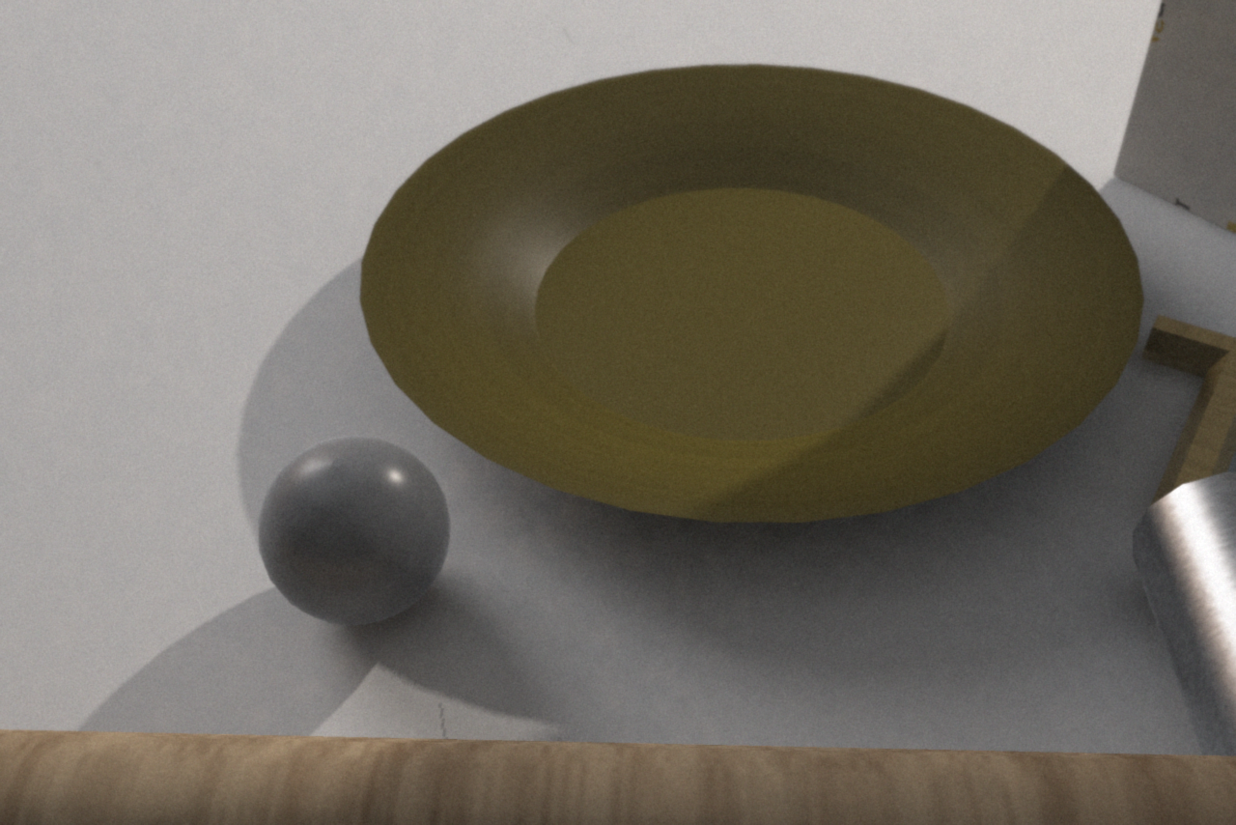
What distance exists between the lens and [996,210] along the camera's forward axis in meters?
0.261

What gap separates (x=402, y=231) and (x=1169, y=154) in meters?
0.174

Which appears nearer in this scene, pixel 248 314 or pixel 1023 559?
pixel 1023 559

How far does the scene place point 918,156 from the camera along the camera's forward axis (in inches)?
10.93

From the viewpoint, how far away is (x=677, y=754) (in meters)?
0.153

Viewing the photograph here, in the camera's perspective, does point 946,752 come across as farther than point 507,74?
No

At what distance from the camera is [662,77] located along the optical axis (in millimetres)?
297

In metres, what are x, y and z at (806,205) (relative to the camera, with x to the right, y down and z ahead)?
(0.044, -0.048, 0.279)

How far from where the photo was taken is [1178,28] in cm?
26.1

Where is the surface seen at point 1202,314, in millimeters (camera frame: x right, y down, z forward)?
(122, -20, 251)

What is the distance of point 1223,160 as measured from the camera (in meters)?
0.265

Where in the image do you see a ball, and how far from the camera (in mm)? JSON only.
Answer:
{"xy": [353, 529], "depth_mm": 180}

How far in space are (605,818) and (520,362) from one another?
0.109 metres

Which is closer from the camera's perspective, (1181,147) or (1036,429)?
(1036,429)

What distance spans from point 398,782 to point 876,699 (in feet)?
0.249

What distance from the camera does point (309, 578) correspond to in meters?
0.181

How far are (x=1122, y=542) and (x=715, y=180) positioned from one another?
128 millimetres

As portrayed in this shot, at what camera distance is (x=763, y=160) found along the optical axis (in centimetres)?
28.8
